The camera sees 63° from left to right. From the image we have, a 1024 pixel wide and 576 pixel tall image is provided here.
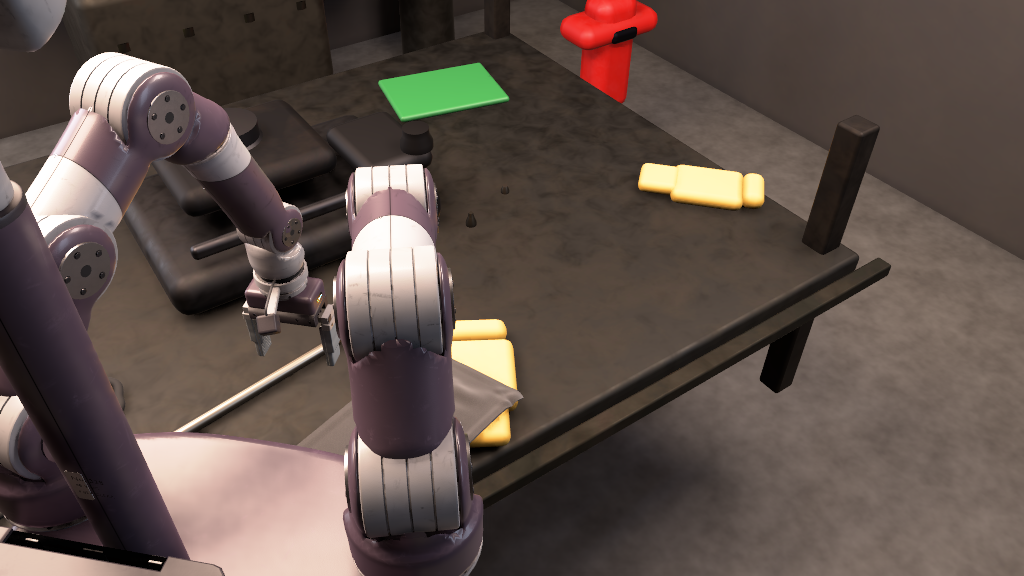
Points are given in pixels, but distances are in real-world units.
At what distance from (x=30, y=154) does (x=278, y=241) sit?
9.915 ft

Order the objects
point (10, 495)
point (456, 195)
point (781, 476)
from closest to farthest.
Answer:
point (10, 495)
point (456, 195)
point (781, 476)

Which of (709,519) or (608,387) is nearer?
(608,387)

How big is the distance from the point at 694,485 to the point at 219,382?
1.35 m

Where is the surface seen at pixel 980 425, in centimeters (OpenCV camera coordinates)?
(137.0, 40.2, 243.9)

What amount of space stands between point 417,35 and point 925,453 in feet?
9.09

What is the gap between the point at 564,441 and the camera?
1358mm

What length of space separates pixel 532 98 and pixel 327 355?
4.110 ft

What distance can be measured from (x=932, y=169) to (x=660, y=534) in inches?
75.95

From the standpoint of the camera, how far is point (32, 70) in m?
3.48

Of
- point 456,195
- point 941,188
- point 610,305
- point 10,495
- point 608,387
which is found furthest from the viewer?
point 941,188

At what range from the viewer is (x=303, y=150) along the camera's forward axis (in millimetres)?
1655

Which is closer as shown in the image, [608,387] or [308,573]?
[308,573]

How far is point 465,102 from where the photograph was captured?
2.17 metres

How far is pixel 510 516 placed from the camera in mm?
2192

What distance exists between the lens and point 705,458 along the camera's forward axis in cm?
233.9

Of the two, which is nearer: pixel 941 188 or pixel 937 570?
pixel 937 570

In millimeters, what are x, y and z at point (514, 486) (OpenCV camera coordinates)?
(4, 311, 1305)

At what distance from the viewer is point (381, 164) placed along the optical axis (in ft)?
5.57

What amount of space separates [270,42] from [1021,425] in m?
2.80

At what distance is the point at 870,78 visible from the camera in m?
3.25

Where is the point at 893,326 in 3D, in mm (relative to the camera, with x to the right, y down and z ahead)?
(1257, 127, 2749)

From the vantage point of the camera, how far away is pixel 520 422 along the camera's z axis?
140.0cm
